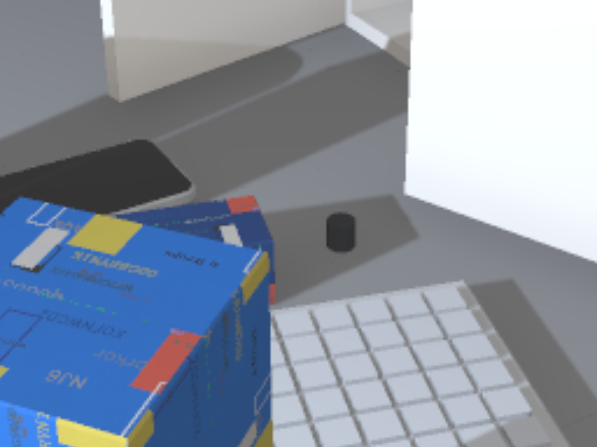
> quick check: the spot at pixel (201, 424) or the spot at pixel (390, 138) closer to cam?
The spot at pixel (201, 424).
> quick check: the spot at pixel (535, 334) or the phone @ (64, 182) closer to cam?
The spot at pixel (535, 334).
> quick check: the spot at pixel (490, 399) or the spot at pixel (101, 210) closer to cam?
The spot at pixel (490, 399).
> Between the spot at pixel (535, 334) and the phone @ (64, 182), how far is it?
28.8 cm.
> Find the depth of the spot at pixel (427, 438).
49.1 cm.
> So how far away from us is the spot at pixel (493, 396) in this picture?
51.2 cm.
